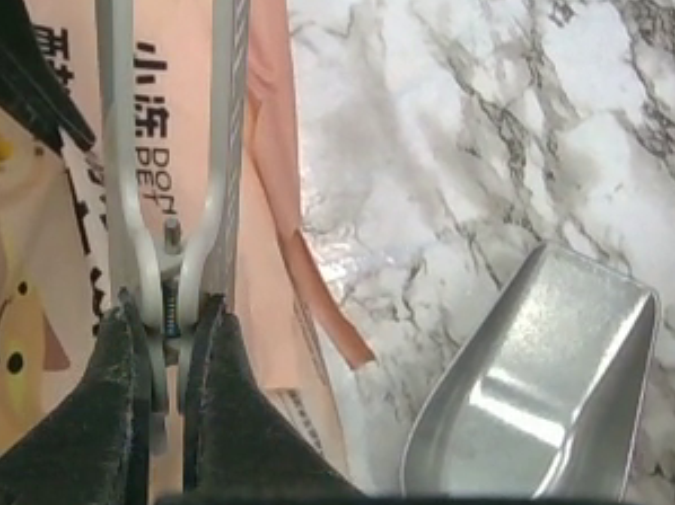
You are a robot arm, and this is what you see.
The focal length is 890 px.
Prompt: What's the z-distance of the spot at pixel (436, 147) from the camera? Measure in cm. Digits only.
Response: 42.2

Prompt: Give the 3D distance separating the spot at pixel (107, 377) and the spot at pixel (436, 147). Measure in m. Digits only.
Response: 0.328

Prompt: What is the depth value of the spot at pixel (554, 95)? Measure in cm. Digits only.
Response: 43.2

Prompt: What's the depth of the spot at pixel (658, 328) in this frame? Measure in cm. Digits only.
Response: 37.5

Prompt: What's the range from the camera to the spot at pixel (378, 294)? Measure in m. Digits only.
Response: 0.403

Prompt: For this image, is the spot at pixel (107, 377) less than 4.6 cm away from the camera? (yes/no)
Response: No

